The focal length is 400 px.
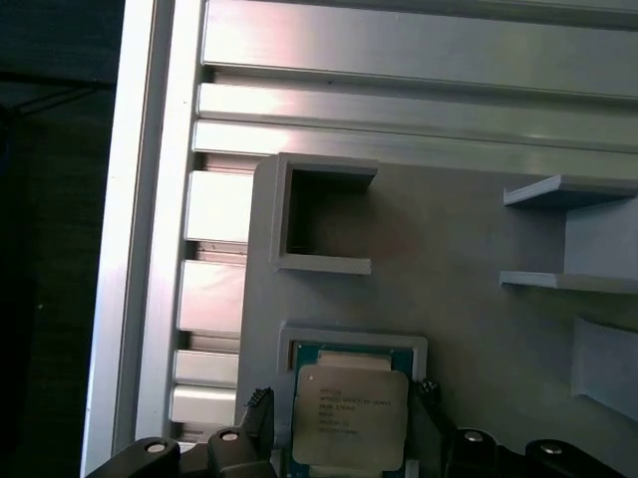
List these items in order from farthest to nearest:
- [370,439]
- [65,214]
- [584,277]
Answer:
[65,214] → [370,439] → [584,277]

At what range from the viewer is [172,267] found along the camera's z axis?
17.5 cm

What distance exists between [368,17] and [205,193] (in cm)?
10.8

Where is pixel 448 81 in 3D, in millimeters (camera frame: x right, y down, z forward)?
(59, -73, 177)

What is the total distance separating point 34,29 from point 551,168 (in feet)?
4.414

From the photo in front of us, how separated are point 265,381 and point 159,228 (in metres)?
0.082

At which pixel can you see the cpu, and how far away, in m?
(349,412), 0.150 m

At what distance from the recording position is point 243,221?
0.175 metres

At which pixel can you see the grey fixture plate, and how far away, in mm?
(469,229), 168 mm

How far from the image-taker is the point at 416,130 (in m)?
0.177

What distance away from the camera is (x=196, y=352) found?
17.4cm

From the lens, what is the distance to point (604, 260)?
0.145 meters

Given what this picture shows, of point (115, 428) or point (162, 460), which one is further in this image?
point (115, 428)

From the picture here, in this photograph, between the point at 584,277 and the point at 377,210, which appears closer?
the point at 584,277

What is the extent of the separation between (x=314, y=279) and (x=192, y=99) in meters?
0.098

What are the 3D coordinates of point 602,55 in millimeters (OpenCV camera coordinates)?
(129, -85, 176)

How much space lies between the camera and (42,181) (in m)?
1.025

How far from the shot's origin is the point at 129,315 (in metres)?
0.175

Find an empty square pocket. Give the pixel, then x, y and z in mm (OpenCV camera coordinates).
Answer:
(324, 224), at (3, -8, 168)

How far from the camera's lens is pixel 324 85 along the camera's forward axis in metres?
0.180
